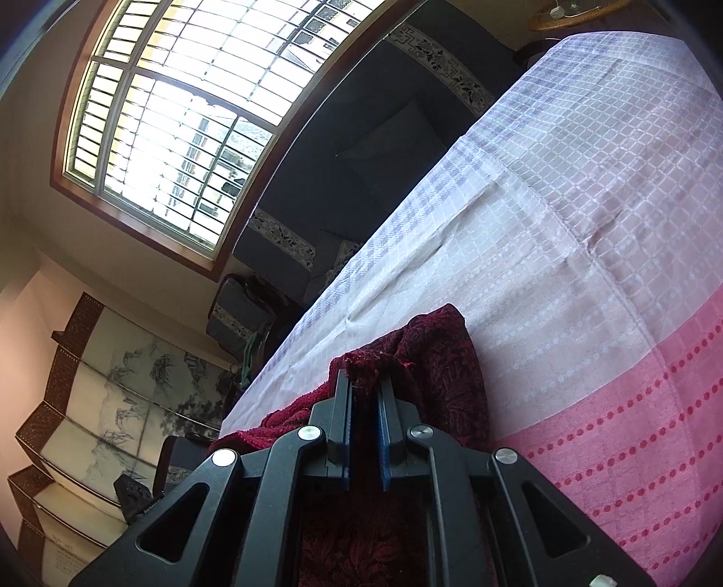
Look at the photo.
[request] Tell me the distance from the camera to the garment located at (448,361).
[reply] About 141 millimetres
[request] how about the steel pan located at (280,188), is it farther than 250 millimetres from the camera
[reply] Not visible
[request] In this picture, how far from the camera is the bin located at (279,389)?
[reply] Can't see any bin
[request] Are the camera and point (394,148) separated by more than 1000 millimetres?
[reply] No
